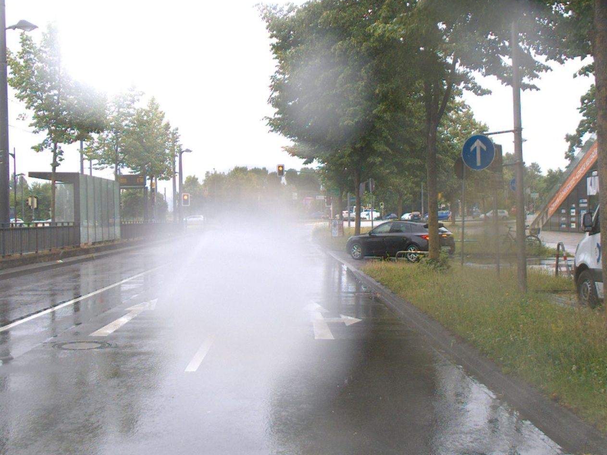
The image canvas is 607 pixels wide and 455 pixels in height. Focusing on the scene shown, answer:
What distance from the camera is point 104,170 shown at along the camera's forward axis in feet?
126

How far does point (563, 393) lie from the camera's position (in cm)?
636

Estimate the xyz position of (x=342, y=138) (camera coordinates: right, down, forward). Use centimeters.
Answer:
(184, -401, 3672)

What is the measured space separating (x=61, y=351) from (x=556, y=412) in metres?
5.85

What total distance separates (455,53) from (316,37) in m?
4.11

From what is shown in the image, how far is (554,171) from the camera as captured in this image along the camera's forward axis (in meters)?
13.0

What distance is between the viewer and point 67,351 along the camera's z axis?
30.2ft

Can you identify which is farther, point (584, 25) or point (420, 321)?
point (420, 321)

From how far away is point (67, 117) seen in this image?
89.1 ft

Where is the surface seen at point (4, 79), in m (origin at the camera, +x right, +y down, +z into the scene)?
(-8.79, -4.15, 22.72)

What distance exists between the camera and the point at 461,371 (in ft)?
27.5

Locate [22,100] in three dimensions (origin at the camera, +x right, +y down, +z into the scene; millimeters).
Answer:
(-10058, -4334, 27654)

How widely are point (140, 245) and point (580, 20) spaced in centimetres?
3268

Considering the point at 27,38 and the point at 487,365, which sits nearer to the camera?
the point at 487,365

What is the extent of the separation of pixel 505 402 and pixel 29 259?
18.3 meters

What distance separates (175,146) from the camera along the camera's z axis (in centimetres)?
4772

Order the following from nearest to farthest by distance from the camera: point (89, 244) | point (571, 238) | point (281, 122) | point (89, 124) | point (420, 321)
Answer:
point (420, 321), point (571, 238), point (89, 124), point (89, 244), point (281, 122)

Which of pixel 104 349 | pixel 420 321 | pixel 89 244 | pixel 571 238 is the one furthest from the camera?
pixel 89 244

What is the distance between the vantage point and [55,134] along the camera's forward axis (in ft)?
89.9

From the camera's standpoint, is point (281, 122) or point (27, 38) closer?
point (27, 38)

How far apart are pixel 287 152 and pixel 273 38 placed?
94.6 ft

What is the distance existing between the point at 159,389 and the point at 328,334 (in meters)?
4.06

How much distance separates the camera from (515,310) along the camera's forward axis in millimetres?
10907
